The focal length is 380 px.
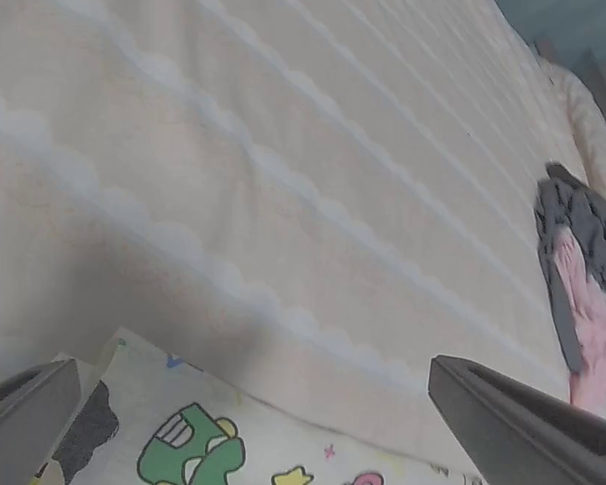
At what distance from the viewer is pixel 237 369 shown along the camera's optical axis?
0.597 ft

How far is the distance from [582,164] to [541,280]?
2.233 ft

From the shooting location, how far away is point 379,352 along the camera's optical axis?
249 millimetres

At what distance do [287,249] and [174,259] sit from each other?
6.8 centimetres

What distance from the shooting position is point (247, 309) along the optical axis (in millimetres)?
192

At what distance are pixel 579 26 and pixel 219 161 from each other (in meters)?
1.78

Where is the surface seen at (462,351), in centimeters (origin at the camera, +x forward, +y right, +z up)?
(31.7, 13.5, -9.3)

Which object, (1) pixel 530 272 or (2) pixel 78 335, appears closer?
(2) pixel 78 335

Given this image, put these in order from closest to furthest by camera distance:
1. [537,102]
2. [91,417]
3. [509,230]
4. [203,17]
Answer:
[91,417] → [203,17] → [509,230] → [537,102]

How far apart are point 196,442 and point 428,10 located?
58.6 centimetres

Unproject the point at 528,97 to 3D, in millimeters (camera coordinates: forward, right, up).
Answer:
(751, 506, 299)

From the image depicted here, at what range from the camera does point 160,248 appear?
168 millimetres

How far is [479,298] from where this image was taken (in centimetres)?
35.6

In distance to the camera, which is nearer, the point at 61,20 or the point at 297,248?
the point at 61,20

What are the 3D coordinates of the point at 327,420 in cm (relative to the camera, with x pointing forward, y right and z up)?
(21.1, 1.5, -10.0)

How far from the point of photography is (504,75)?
0.67 m

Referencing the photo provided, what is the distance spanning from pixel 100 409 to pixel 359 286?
0.17 m

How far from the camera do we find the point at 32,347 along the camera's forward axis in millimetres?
123

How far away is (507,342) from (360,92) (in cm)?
29.1

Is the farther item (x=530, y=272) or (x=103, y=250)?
(x=530, y=272)

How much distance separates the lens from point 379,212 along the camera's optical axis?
0.28m

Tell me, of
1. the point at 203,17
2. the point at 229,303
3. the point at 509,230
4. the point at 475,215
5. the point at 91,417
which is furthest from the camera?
the point at 509,230

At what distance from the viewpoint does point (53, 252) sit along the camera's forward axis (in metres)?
0.14
